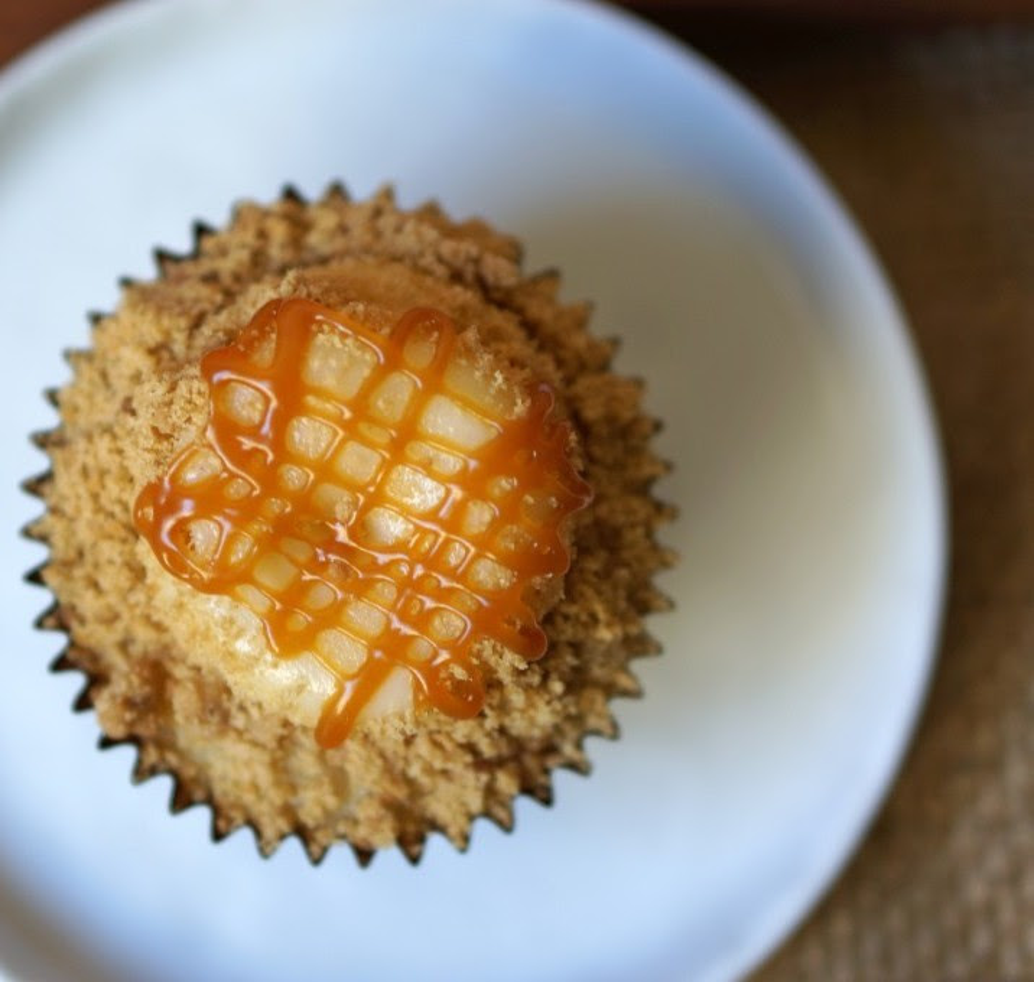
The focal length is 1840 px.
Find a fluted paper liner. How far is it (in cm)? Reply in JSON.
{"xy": [630, 641], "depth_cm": 20.4}
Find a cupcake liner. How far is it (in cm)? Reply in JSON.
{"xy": [201, 794], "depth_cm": 19.8}
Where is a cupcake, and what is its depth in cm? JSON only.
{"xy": [351, 527], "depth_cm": 18.0}
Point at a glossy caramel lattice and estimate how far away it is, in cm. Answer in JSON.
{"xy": [368, 501], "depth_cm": 18.0}
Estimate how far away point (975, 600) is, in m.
0.263
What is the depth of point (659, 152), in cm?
24.8
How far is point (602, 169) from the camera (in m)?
0.249
